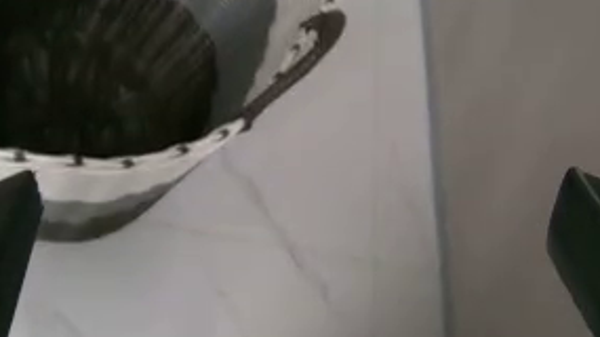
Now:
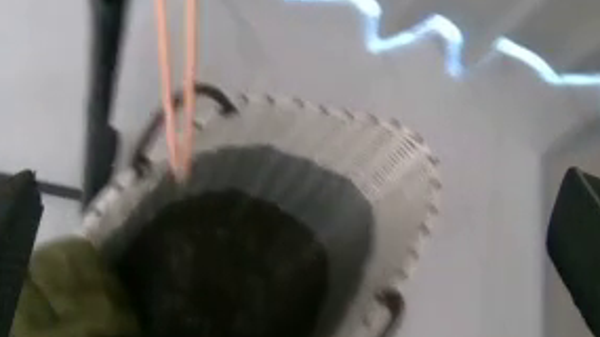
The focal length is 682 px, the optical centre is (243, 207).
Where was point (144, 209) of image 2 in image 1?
out of view
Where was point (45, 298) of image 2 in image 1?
out of view
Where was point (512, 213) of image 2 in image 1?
[394, 32]
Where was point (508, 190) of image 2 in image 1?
[389, 8]
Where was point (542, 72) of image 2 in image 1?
out of view
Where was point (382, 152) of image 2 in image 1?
out of view
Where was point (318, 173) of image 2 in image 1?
out of view
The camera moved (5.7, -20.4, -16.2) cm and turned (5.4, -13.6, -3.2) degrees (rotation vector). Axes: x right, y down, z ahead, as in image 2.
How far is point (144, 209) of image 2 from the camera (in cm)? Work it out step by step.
In image 1: out of view, so can't triangulate
Estimated depth ≈ 92.6 cm
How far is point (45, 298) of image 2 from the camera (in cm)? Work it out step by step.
In image 1: out of view, so can't triangulate
Estimated depth ≈ 67.5 cm
